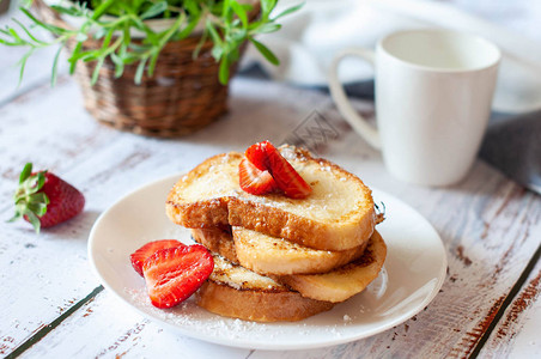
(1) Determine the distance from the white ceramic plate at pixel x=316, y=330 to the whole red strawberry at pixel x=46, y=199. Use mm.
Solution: About 195 mm.
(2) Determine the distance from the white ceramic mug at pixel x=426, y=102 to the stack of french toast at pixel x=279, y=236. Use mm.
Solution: About 176 mm.
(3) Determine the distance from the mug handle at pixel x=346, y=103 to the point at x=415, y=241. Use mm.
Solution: About 180 mm.
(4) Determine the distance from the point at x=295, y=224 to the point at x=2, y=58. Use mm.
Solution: About 427 mm.
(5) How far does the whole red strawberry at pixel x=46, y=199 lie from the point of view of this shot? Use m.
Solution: Roughly 0.585 m.
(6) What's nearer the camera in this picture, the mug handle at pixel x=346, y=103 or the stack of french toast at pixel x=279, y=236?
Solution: I'd say the stack of french toast.
